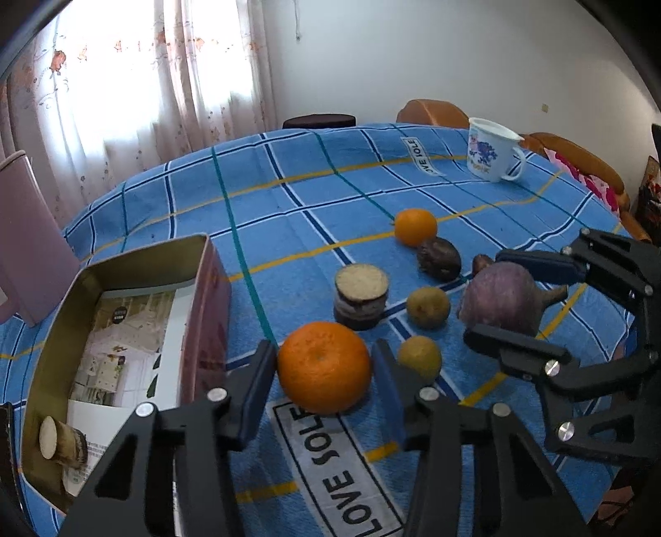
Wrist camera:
Which one is more distant from the lens: the spot at column 298, row 81 or the spot at column 232, row 314? Answer: The spot at column 298, row 81.
Find which of the spot at column 294, row 427 and the spot at column 230, row 291 lies farther from the camera. Answer: The spot at column 230, row 291.
Taking depth into account, what's the distance between the spot at column 232, row 314 and the spot at column 405, row 381? A rough figure will do. Say it as you would aloud. Answer: One hundred twenty-nine millimetres.
The spot at column 323, row 181 and the spot at column 284, row 104: how much farther off is the second one? A rough figure will do. Say it as you would aloud. Answer: One thousand six hundred seventy-eight millimetres.
Is the spot at column 405, row 381 less than 100 millimetres out from the lens? Answer: Yes.
